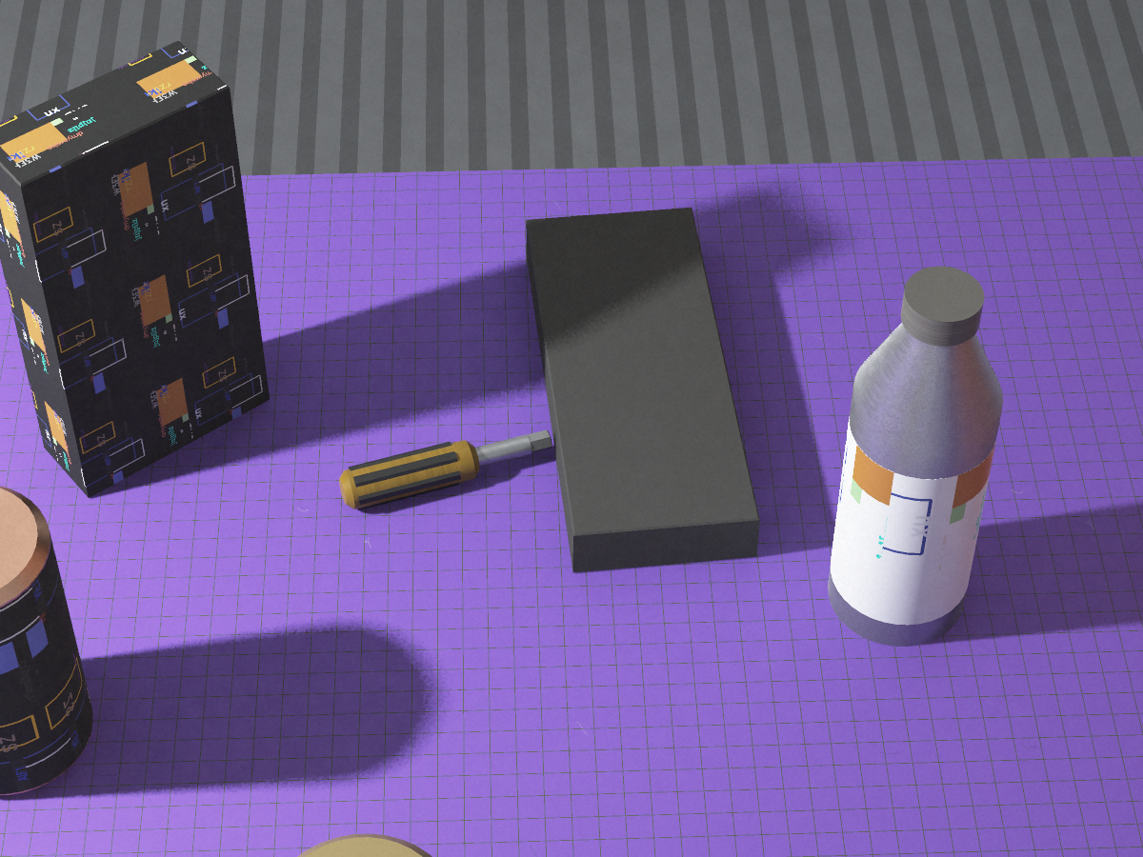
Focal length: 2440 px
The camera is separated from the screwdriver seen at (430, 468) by 42.3 in.
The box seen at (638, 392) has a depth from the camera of 43.0 in.
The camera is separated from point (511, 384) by 44.6 in.
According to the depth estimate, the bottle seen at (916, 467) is 37.3 in from the camera.
